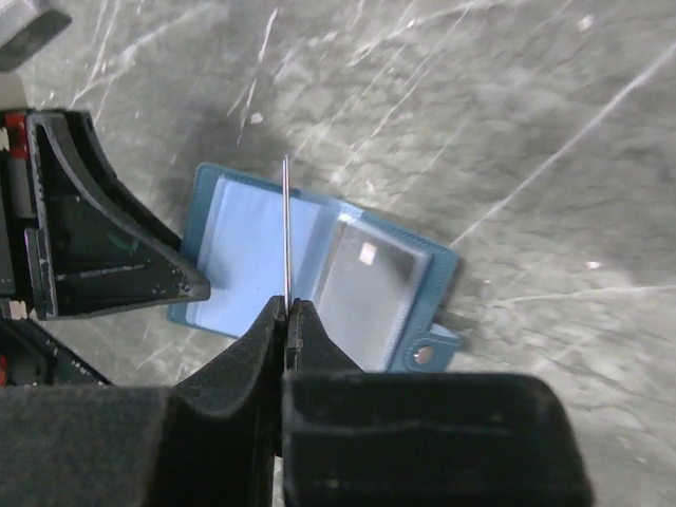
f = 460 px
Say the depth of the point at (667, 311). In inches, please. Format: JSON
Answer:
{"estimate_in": 8.3}
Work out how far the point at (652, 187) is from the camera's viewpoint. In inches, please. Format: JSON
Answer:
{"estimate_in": 8.1}
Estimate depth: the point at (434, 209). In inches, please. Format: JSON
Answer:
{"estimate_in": 9.7}
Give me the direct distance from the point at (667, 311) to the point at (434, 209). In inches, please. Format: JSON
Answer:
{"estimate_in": 4.4}
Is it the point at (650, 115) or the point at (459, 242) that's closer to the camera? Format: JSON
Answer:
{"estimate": "point at (650, 115)"}
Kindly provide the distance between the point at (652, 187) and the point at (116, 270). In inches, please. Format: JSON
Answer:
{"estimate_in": 10.2}
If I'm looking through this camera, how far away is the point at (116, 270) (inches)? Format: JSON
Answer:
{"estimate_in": 9.3}
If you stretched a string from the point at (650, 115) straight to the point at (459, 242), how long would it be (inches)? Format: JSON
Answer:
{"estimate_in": 3.8}
